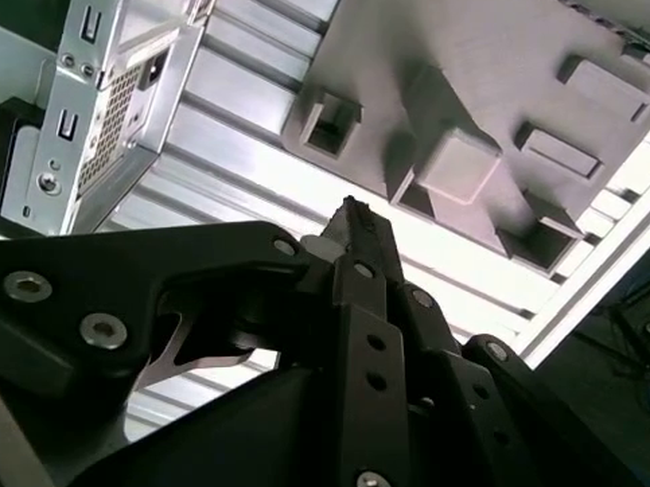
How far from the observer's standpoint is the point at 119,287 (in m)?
0.083

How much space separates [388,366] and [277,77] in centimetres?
29.6

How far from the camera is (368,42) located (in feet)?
1.096

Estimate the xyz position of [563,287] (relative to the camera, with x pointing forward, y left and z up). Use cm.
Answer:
(42.4, -19.0, -3.5)

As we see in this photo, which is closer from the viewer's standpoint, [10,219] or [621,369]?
[10,219]

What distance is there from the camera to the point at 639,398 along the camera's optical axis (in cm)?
157.4

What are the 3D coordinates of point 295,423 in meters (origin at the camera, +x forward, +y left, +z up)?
(0.077, 0.004, -0.026)

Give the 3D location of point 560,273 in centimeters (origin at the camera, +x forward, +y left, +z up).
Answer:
(41.8, -18.5, -2.4)

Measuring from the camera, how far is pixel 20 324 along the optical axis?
0.225 ft

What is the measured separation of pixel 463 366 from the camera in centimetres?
9.9

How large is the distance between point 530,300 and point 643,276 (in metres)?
1.137

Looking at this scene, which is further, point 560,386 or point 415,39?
point 560,386

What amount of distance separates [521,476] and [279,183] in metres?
0.328

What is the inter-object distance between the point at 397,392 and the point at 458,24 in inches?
11.70

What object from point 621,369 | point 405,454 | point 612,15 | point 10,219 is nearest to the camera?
point 405,454

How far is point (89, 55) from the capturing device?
181mm

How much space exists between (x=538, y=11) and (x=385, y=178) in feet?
0.450

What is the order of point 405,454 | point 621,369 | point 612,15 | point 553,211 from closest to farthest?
1. point 405,454
2. point 612,15
3. point 553,211
4. point 621,369

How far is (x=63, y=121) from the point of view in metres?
0.194

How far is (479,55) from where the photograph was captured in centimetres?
33.4

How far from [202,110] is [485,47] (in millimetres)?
187

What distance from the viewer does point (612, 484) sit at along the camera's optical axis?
3.43 inches

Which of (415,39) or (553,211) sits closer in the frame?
(415,39)
